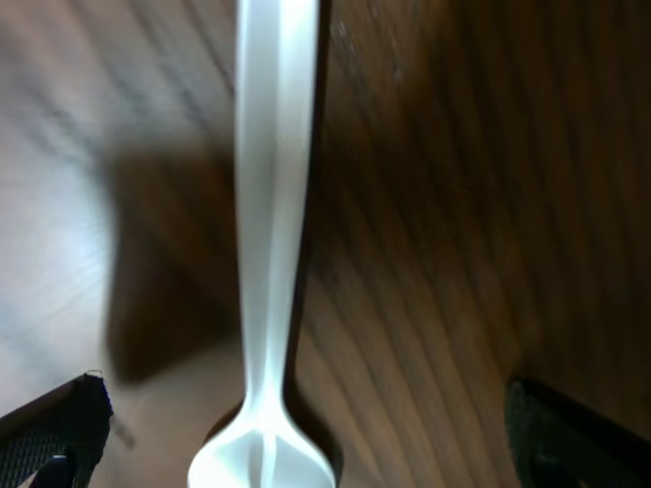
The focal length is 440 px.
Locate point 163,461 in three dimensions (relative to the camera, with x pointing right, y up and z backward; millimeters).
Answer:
(-41, -56, -109)

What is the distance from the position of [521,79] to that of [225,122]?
47 mm

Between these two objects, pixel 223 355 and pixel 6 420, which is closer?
pixel 6 420

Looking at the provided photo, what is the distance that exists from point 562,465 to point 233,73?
8.6 cm

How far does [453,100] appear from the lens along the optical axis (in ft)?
0.23

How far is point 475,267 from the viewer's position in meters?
0.09

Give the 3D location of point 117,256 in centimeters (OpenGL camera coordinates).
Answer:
(-4.0, -0.2, -8.2)

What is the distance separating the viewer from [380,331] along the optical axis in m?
0.09

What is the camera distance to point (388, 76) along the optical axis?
6.9 cm

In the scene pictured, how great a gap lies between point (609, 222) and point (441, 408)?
5.3 centimetres

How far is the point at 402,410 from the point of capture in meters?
0.10

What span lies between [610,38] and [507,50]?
0.01 metres

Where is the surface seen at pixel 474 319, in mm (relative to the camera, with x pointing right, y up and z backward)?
(30, -15, -91)

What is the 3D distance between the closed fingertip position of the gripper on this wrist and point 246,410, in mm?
14

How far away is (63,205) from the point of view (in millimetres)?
76

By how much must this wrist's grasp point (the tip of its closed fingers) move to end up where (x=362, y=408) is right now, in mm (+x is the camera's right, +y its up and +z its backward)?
(15, -4, -8)

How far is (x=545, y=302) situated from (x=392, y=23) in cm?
6.1

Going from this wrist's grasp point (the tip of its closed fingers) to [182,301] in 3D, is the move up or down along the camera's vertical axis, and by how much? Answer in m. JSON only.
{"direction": "up", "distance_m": 0.022}

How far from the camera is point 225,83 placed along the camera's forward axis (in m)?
0.07

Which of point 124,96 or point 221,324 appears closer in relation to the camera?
point 124,96

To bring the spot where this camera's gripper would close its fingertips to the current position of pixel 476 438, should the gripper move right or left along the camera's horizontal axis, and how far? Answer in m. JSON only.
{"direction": "right", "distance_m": 0.043}

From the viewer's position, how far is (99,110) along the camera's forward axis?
0.07 m

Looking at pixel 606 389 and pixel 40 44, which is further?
pixel 606 389

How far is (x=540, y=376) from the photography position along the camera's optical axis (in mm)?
99
